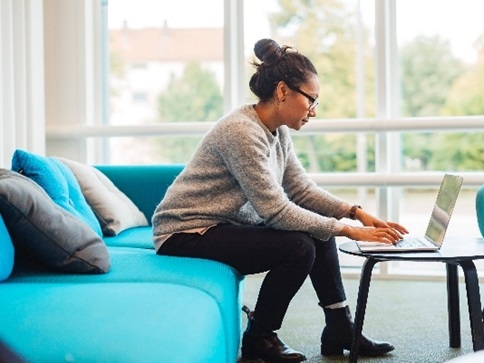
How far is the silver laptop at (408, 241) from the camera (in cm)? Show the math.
Endpoints: (362, 252), (462, 177)
Actual size: about 40.7 cm
Size in the image = sqrt((462 - 362)^2 + (252 - 177)^2) = 125 px
Focal length: about 790 px
Depth = focal length * actual size / size in the image = 790 * 40.7 / 125 = 257.2 cm
